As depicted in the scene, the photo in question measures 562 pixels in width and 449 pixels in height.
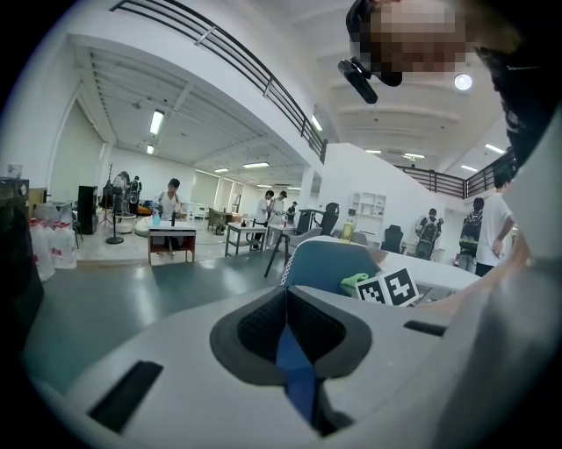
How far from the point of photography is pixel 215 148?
148.19 inches

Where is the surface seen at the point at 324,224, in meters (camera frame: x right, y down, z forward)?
(0.579, 0.053, 1.801)

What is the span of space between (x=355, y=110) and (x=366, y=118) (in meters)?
0.735

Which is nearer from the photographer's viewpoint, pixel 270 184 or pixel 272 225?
pixel 272 225

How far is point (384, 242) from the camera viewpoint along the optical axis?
3057 millimetres

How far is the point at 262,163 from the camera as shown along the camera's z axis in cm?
391.4

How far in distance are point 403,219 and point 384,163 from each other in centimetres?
177.7

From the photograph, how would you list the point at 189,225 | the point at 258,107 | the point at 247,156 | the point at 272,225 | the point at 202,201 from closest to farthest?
the point at 189,225 → the point at 258,107 → the point at 272,225 → the point at 247,156 → the point at 202,201

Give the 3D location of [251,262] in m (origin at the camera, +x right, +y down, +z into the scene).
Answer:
(-0.519, 0.687, 2.091)

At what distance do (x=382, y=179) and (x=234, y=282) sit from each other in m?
4.423

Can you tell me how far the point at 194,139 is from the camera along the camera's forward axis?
313.1cm

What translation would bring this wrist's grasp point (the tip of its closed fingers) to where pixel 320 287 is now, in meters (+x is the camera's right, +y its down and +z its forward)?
(0.079, 0.099, 0.168)

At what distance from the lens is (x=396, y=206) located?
304.1cm

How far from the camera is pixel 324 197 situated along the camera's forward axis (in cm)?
420.0

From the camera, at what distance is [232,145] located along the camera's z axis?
135.75 inches

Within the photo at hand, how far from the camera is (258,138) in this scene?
113.93 inches

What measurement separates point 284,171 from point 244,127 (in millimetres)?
2577

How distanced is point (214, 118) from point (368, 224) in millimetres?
4644

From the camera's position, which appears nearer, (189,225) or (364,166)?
(189,225)

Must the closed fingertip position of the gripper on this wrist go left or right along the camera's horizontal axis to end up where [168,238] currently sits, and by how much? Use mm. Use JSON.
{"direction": "left", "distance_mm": 1581}

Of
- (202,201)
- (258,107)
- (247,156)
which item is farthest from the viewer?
(202,201)

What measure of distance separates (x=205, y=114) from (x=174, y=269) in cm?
286.7

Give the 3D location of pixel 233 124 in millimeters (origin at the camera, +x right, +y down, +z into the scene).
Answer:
(-1096, -2120, 2423)

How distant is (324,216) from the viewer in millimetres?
1814

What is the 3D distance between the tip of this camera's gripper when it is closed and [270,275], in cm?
182.9

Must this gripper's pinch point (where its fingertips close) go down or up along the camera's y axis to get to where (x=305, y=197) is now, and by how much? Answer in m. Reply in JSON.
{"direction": "up", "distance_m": 0.730}
